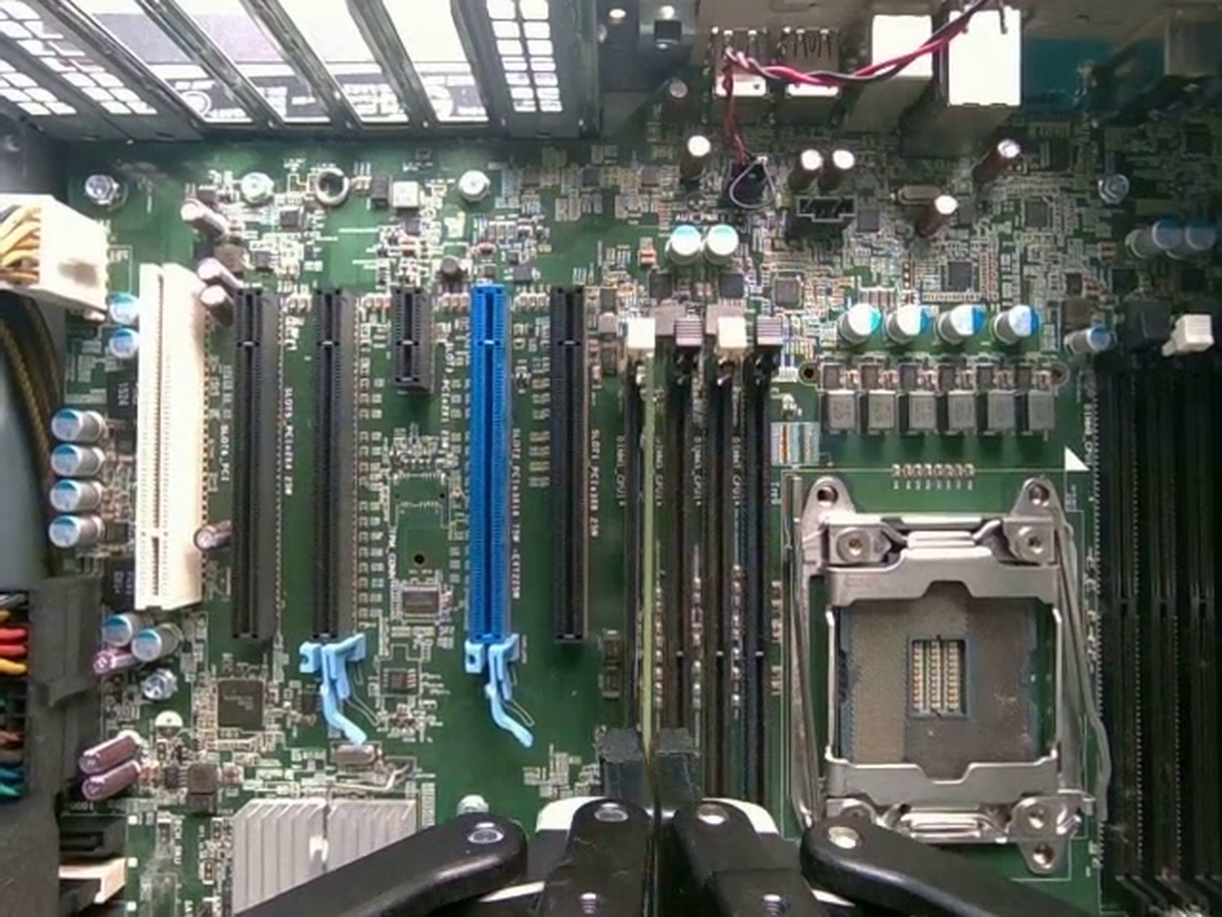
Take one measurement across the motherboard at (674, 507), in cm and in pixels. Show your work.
Real size ≈ 27.1 cm
Opposite edges: (88, 510), (1096, 506)
Size in pixels = sqrt((1096 - 88)^2 + (510 - 506)^2) = 1008 px
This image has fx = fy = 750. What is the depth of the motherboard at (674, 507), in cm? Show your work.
Depth = focal length * real size / size in pixels = 750 * 27.1 / 1008 = 20.2 cm
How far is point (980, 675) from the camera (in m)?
0.196
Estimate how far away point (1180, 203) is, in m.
0.202
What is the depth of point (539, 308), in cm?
20.2
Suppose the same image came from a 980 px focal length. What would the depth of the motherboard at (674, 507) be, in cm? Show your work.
Depth = focal length * real size / size in pixels = 980 * 27.1 / 1008 = 26.3 cm
